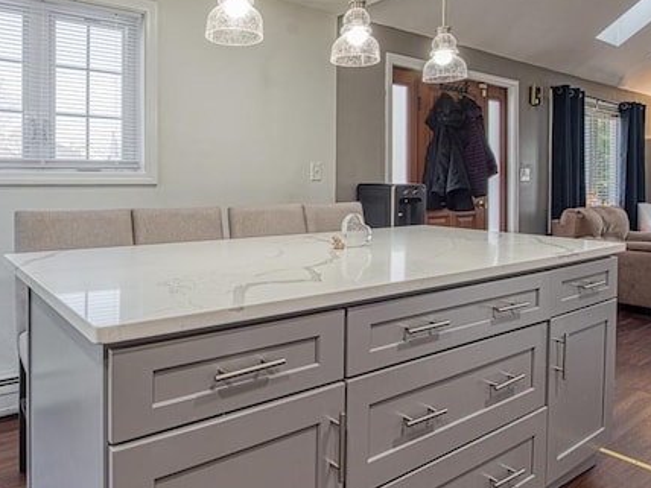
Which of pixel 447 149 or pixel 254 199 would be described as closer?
pixel 254 199

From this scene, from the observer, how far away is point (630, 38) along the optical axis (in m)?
6.27

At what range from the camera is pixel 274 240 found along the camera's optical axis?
88.3 inches

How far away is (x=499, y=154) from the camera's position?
18.7ft

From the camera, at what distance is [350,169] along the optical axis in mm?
4135

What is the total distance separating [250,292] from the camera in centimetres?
120

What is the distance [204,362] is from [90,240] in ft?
4.33

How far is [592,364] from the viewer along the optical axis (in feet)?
7.13

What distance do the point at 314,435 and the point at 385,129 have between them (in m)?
3.41

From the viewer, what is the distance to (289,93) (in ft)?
12.0

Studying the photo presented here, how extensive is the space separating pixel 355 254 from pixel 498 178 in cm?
408

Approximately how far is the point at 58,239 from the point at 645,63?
7.02 metres

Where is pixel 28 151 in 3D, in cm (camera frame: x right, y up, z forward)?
(-140, 44, 267)

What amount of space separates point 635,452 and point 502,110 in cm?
382

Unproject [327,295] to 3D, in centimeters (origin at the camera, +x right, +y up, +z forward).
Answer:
(0, -11, 122)

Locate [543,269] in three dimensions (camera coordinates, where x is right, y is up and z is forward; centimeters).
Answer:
(67, -8, 189)

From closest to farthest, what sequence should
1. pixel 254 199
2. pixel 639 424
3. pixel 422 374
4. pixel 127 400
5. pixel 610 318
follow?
pixel 127 400
pixel 422 374
pixel 610 318
pixel 639 424
pixel 254 199

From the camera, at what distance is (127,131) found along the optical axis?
2993 millimetres

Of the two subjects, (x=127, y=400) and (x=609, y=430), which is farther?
(x=609, y=430)

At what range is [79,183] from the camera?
2.78m

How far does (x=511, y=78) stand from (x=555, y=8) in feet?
2.48

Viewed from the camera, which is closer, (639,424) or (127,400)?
(127,400)

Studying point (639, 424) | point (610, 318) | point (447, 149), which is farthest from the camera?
point (447, 149)
